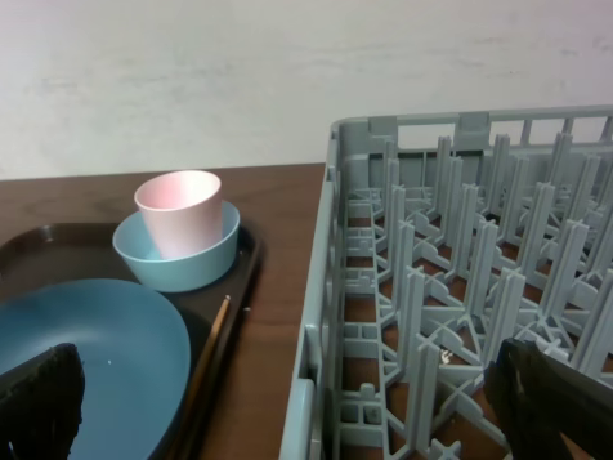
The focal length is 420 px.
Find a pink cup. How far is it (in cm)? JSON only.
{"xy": [178, 196], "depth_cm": 39.0}
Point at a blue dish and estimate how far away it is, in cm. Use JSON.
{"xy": [107, 316], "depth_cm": 32.3}
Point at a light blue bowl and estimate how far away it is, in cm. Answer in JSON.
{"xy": [184, 273], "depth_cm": 36.3}
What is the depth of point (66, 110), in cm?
62.0
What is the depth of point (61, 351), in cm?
8.8
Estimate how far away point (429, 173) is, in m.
0.476
